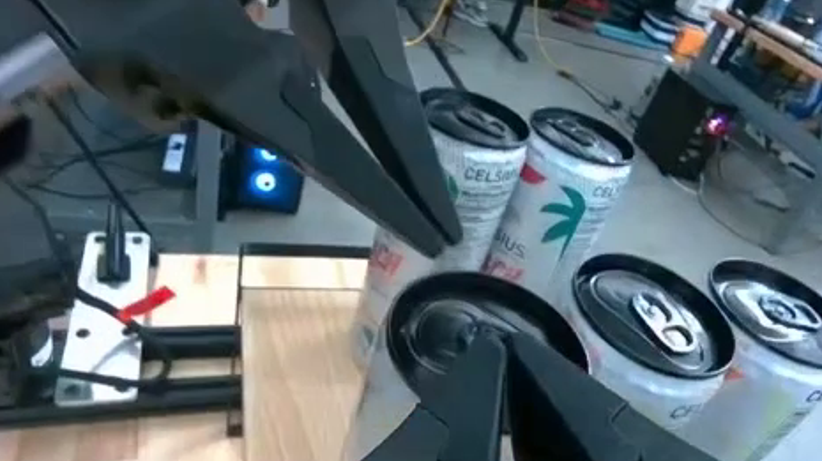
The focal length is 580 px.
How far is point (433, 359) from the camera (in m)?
0.14
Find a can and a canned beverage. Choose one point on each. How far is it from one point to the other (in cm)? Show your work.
Can: pixel (653, 329), depth ≈ 17.0 cm
Canned beverage: pixel (794, 357), depth ≈ 18.2 cm
Gap across the image ≈ 5.1 cm
Depth gap = 18.2 − 17.0 = 1.2 cm
Straight-line distance = √(gap across the image² + depth gap²) = √(5.1² + 1.2²) = 5.2 cm
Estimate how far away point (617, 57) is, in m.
4.63
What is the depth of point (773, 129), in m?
2.97
